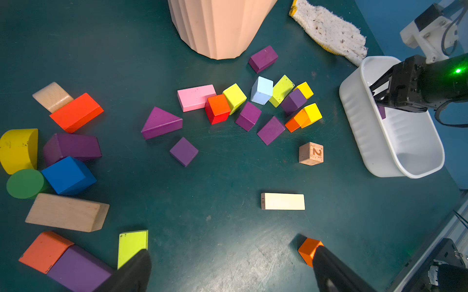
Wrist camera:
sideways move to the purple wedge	right 7.0 centimeters
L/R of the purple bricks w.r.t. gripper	left
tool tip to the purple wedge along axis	21.4 centimeters
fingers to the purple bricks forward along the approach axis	15.8 centimeters
